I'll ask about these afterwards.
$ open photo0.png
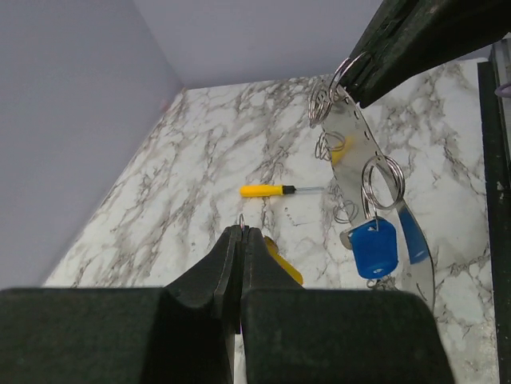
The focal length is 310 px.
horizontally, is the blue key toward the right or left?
right
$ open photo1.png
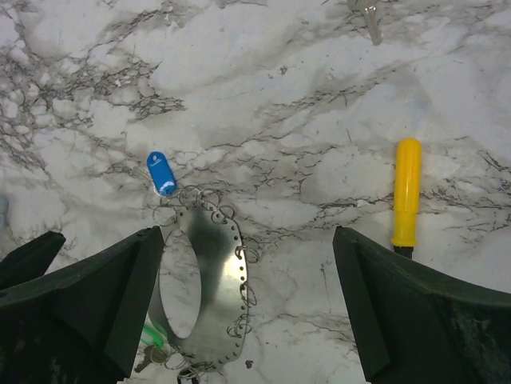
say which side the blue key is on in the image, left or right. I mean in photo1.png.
left
